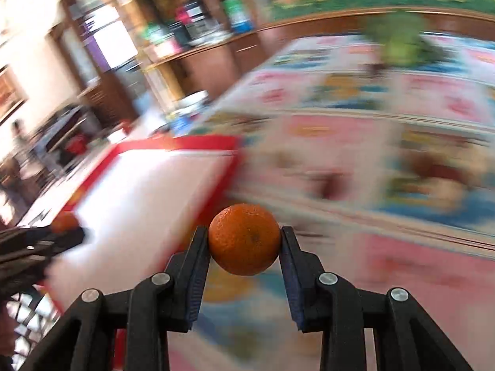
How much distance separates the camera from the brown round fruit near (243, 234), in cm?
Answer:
Somewhere near 10cm.
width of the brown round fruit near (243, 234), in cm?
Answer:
The brown round fruit near (243, 234): about 3cm.
